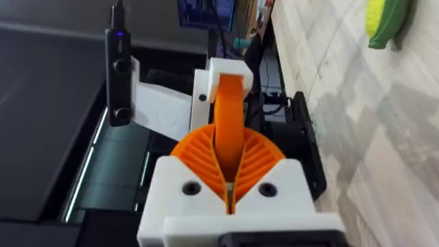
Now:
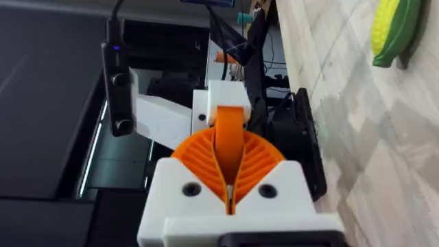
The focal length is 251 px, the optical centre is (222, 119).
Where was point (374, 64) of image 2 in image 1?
[369, 46]
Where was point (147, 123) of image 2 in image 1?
[146, 111]
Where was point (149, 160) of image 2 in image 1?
[140, 185]
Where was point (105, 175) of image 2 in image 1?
[94, 199]
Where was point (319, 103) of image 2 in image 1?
[316, 102]
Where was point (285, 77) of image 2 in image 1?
[281, 94]
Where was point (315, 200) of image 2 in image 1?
[315, 199]
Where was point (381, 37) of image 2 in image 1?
[374, 19]
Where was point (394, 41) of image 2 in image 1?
[388, 22]
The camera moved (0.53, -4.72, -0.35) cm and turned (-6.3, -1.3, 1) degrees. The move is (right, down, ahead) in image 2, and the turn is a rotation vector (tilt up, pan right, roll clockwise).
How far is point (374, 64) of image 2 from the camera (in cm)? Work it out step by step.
In image 1: (369, 46)
Lens distortion: small
Corrected for the turn = (369, 46) rotated by (6.3, 1.3, -1) degrees = (381, 11)
Shift in y = 11 − 64 = -53 px
Pixels from centre = 11 − 119 = -108 px
Depth = (focal length × move down − pixels from centre × move ahead) ÷ shift = (251 × (-4.72) − (-108) × (-0.35)) ÷ (-53) = (-1184.72 − 37.8) ÷ (-53) = -1222.52 ÷ (-53) = 23.1 cm
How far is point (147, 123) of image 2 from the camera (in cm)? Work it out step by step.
In image 1: (146, 111)
Lens distortion: small
Corrected for the turn = (146, 111) rotated by (6.3, 1.3, -1) degrees = (151, 85)
Shift in y = 85 − 123 = -38 px
Pixels from centre = 85 − 119 = -34 px
Depth = (focal length × move down − pixels from centre × move ahead) ÷ shift = (251 × (-4.72) − (-34) × (-0.35)) ÷ (-38) = (-1184.72 − 11.9) ÷ (-38) = -1196.62 ÷ (-38) = 31.5 cm
